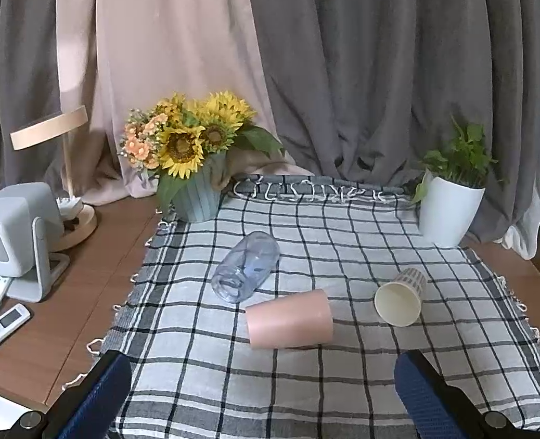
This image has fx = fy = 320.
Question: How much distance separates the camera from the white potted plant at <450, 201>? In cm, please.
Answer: 58.2 cm

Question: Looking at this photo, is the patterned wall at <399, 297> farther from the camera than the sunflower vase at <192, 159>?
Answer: no

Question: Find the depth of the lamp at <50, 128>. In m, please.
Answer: 0.504 m

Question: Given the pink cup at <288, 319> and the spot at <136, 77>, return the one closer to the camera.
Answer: the pink cup at <288, 319>

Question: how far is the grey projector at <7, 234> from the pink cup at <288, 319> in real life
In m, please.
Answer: 0.452 m

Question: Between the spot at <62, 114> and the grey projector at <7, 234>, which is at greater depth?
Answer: the spot at <62, 114>

